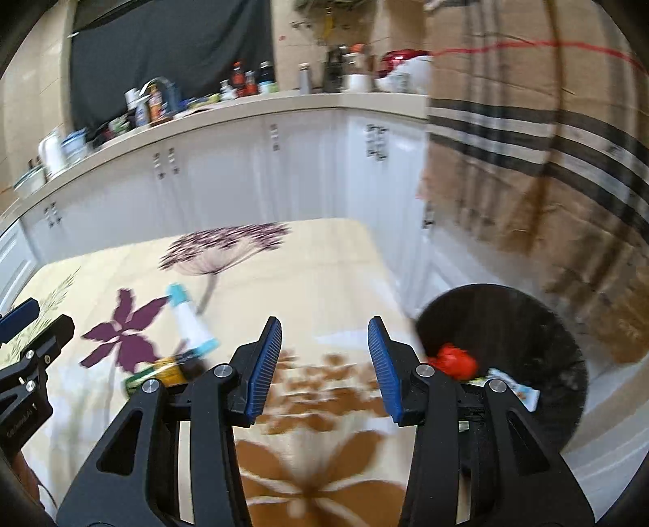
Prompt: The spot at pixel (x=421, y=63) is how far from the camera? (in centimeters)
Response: 70.5 cm

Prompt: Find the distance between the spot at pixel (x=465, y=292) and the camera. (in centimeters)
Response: 31.4 cm

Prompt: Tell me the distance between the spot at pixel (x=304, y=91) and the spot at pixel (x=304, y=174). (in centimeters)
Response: 61.8 cm

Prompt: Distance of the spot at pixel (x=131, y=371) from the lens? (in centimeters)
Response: 15.1 cm

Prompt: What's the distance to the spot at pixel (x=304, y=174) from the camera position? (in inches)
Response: 42.1 in

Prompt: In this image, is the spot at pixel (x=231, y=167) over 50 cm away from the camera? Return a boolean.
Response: true

